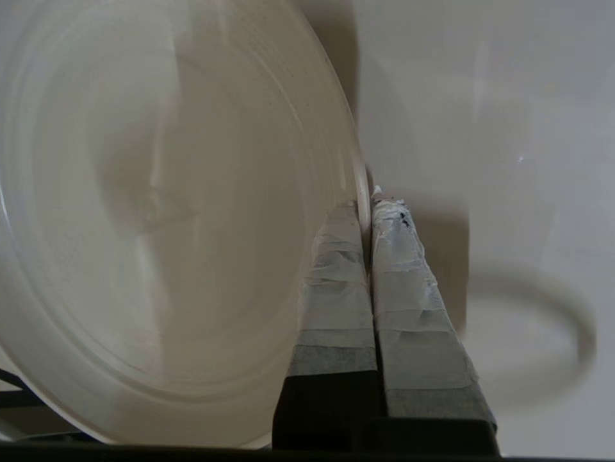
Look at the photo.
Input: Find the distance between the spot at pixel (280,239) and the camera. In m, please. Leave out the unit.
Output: 0.185
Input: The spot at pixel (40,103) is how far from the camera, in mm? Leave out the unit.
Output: 199
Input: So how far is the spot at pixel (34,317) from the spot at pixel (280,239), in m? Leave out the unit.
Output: 0.136
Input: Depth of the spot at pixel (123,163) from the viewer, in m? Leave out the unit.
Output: 0.208
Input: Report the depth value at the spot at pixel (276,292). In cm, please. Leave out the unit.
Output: 18.9
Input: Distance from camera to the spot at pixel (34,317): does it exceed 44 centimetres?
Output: no
